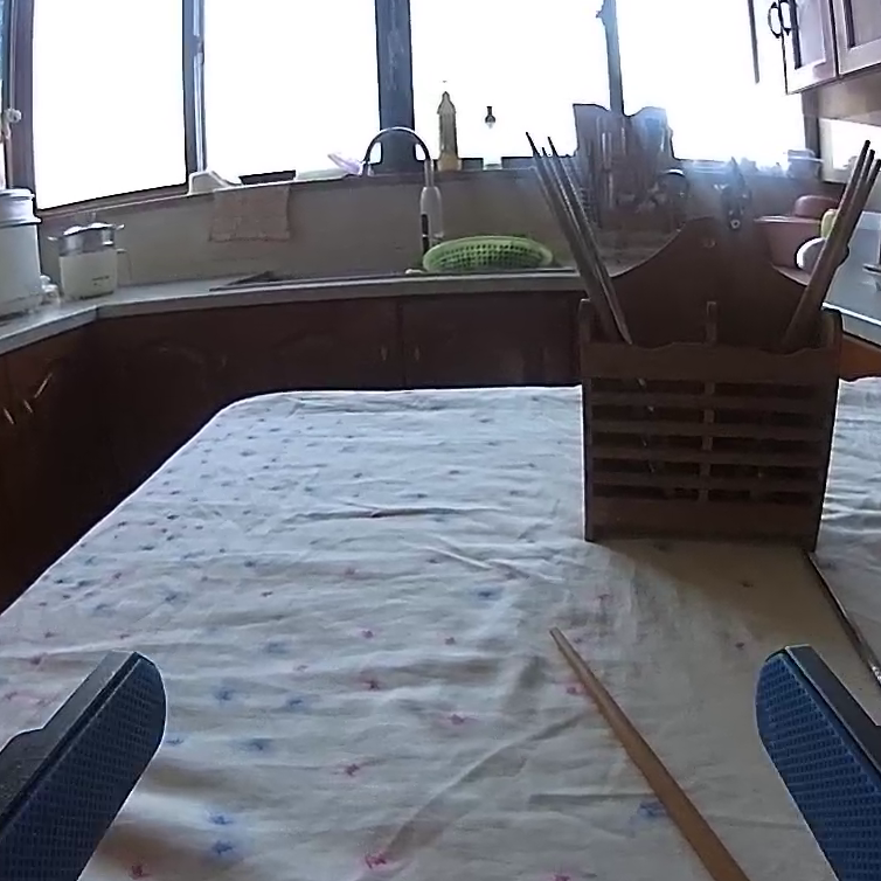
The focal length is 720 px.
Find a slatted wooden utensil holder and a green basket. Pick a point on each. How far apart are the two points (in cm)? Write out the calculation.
Slatted wooden utensil holder: pixel (706, 435), depth ≈ 38.0 cm
Green basket: pixel (465, 256), depth ≈ 154.1 cm
Offset across the image ≈ 42.3 cm
Depth offset = 154.1 - 38.0 = 116.1 cm
Total distance = √(offset across the image² + depth offset²) = √(42.3² + 116.1²) = 123.6 cm
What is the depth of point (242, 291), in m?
1.46
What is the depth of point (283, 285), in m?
1.58
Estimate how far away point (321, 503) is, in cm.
48.1
